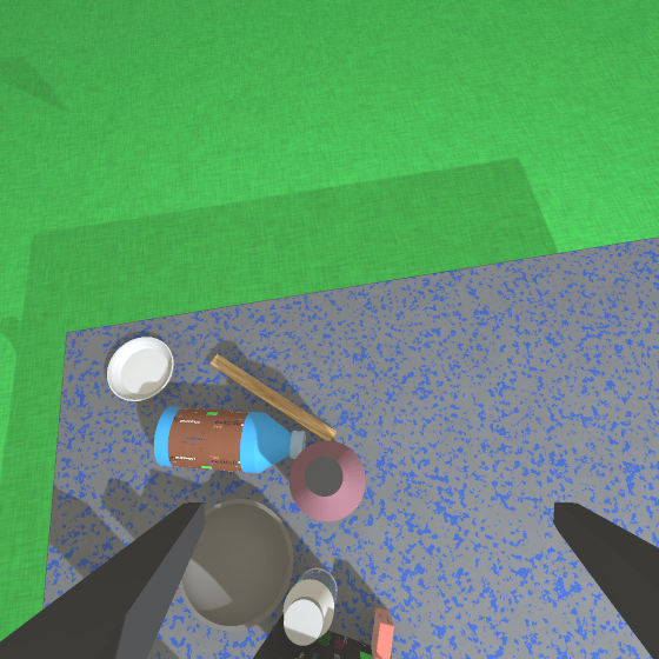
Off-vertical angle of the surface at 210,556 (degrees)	65°
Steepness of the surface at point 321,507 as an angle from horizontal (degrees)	58°
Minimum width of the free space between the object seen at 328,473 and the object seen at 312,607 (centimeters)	5 centimetres
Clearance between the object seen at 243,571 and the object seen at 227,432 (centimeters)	3 centimetres
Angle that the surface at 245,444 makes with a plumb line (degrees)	78°
